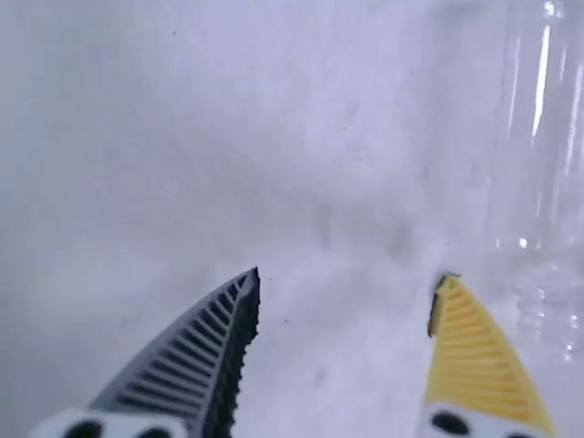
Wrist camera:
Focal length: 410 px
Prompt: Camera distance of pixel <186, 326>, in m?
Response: About 0.101 m.

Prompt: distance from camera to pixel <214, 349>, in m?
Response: About 0.097 m.

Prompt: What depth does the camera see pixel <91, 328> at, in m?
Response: About 0.153 m.

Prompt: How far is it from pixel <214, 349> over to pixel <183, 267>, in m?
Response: About 0.059 m.

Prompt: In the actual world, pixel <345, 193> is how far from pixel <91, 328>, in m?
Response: About 0.106 m.

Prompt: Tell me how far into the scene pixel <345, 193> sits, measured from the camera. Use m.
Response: About 0.147 m.

